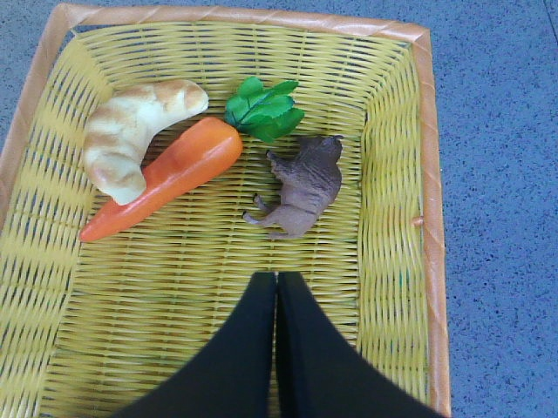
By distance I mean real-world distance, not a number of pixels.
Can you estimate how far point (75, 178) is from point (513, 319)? 13.7 inches
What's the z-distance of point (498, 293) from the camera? 13.1 inches
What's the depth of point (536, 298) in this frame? 13.1 inches
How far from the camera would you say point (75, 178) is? 12.9 inches
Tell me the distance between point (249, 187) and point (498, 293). 8.3 inches
